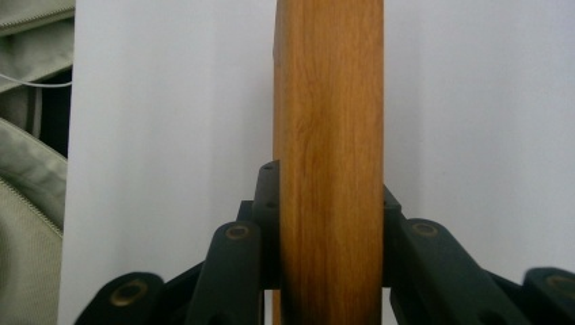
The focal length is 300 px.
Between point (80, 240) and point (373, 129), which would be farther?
point (80, 240)

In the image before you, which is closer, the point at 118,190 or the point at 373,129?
the point at 373,129

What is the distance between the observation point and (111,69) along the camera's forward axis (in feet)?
0.715

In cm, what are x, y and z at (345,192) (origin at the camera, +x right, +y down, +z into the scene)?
(1.4, 0.7, 6.9)

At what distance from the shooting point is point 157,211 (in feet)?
0.695

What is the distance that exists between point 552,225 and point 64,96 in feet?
1.307

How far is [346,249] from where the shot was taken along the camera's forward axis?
6.9cm

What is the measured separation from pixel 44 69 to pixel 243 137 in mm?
199

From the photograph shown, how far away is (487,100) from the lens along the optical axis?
0.189m

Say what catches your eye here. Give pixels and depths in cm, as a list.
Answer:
- light sleeve (27, 203): 24.1 cm

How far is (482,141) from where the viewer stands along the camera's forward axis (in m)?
0.189

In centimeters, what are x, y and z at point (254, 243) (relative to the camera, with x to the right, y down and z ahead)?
(-0.8, 1.9, 6.9)

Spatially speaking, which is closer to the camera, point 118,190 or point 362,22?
point 362,22

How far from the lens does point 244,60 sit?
0.208m

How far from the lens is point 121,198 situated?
215 mm

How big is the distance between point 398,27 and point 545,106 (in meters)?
0.106

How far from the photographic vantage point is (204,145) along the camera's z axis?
0.210 meters

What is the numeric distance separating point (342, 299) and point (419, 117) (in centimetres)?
15.8
